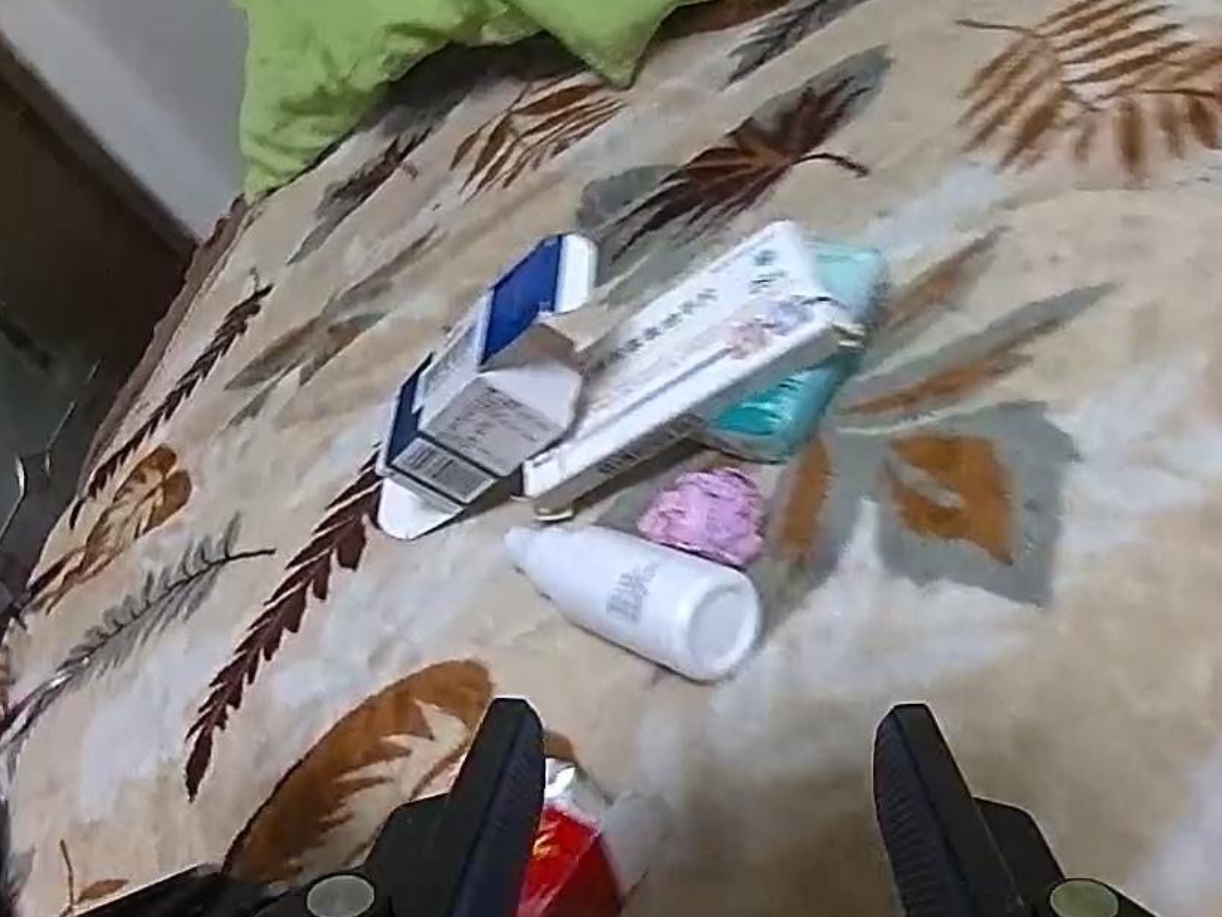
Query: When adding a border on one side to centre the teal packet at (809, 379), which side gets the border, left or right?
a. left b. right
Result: b. right
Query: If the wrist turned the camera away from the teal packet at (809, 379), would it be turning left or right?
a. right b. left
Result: b. left
